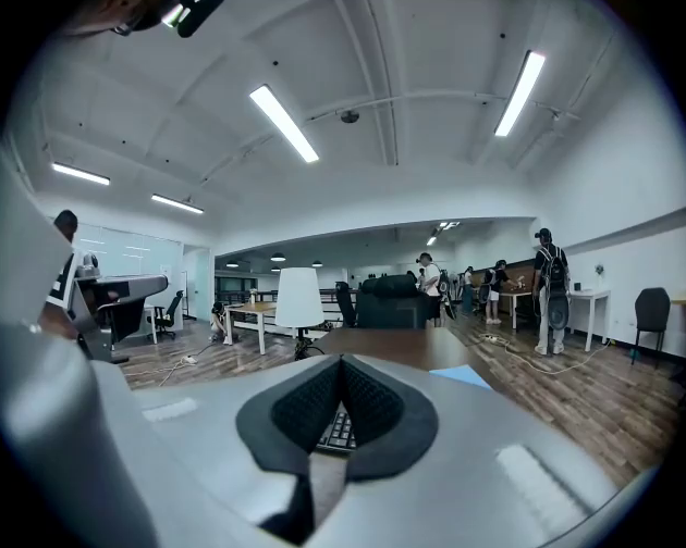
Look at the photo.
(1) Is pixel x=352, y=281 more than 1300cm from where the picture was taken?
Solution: no
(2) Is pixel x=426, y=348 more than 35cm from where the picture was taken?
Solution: yes
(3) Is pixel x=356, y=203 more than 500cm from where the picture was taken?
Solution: no
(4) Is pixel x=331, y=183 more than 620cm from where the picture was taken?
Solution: no
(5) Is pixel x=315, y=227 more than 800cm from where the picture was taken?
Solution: no
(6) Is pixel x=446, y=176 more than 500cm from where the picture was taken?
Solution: no
